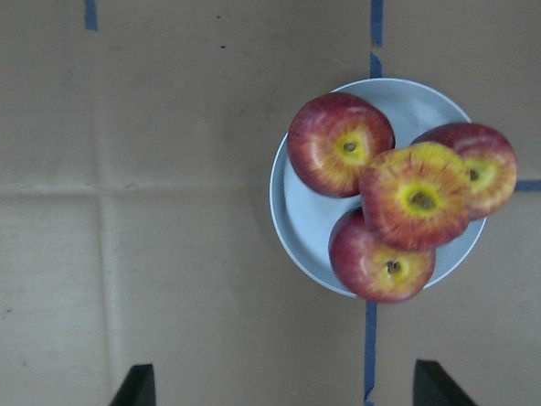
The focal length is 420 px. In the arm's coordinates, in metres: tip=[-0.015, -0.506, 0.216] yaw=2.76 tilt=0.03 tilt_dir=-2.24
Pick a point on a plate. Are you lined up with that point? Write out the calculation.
Plate: at (298, 219)
Spot straight below the gripper: (263, 268)
Offset right in the image ≈ 0.030 m
Offset up in the image ≈ 0.042 m
Image right, in the arm's axes = (cos(yaw), sin(yaw)) = (cos(2.76), sin(2.76)) = (-0.928, 0.372)
Image up, in the arm's axes = (-sin(yaw), cos(yaw)) = (-0.372, -0.928)
Move = offset right * image right + offset up * image up = 0.030 * (-0.928, 0.372) + 0.042 * (-0.372, -0.928) = (-0.043, -0.028) m
Target = tip + move = (-0.015, -0.506) + (-0.043, -0.028) = (-0.058, -0.534) m
Distance to move = sqrt((-0.043)^2 + (-0.028)^2) = 0.051 m
Lined up (within 0.02 m)? 0.051 >= 0.02, so no
